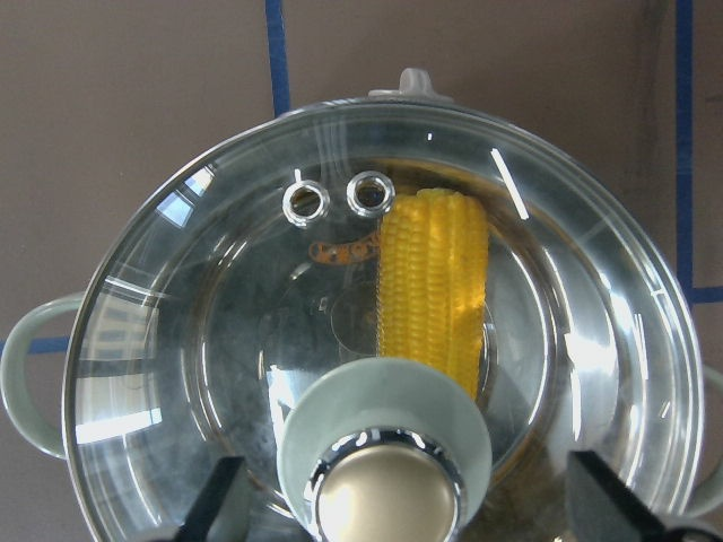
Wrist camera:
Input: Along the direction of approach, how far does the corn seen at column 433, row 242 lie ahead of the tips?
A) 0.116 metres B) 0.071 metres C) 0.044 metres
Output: B
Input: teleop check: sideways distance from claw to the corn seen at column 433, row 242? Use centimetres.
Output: 1.7 centimetres to the right
